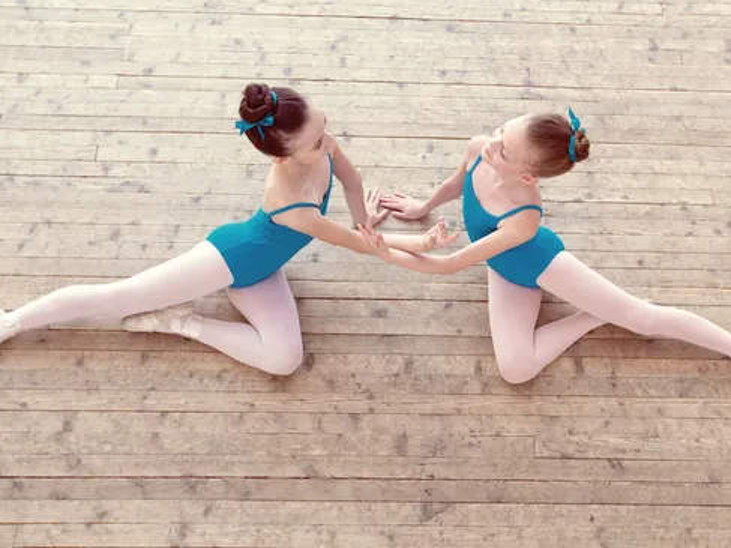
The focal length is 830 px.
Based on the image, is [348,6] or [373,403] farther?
[348,6]

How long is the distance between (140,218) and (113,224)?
86 mm

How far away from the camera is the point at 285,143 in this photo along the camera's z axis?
6.12ft

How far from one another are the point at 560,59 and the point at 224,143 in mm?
1256

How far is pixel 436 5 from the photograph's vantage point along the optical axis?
312cm

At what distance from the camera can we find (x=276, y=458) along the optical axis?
7.57 ft

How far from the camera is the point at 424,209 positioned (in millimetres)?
2616

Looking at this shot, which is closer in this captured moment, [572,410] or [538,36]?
[572,410]

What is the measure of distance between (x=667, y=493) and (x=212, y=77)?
2.00 meters

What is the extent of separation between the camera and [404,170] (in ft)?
9.09

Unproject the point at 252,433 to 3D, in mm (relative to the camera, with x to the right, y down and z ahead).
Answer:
(-319, 450, 2339)

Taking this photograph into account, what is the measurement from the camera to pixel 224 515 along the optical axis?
2.23 meters

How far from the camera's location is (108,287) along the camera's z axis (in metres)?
2.34

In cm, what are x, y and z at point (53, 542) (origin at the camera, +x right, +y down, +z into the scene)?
(-83, 71, 219)

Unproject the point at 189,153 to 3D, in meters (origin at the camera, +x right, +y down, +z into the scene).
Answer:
(-0.59, -0.40, 2.77)

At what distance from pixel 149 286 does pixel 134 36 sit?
116 centimetres

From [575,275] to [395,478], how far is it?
75cm

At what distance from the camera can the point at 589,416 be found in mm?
2383

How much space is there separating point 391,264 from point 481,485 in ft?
2.41

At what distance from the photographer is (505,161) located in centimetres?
197
